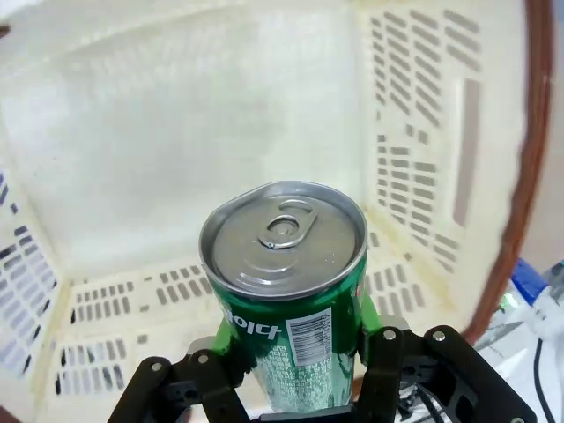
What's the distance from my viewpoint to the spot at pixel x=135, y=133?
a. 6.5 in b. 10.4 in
b
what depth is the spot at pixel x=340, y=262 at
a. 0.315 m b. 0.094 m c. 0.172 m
b
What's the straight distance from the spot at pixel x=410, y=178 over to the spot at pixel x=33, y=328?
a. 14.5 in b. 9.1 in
a
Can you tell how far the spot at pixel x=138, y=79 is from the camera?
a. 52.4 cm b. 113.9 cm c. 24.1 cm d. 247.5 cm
c
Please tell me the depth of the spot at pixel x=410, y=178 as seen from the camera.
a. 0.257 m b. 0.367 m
a
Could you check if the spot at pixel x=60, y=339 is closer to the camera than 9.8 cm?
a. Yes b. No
b
